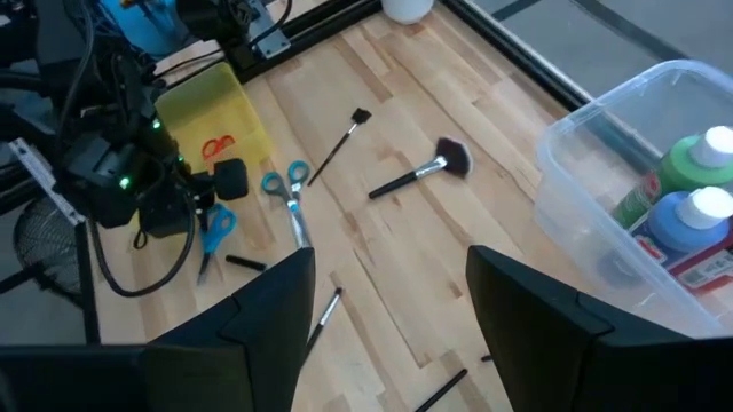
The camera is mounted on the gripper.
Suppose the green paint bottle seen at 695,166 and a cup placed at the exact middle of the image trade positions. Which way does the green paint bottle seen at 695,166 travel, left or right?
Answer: left
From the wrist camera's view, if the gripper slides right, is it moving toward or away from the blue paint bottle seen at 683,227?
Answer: toward
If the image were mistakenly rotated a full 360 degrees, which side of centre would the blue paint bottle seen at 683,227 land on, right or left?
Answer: right
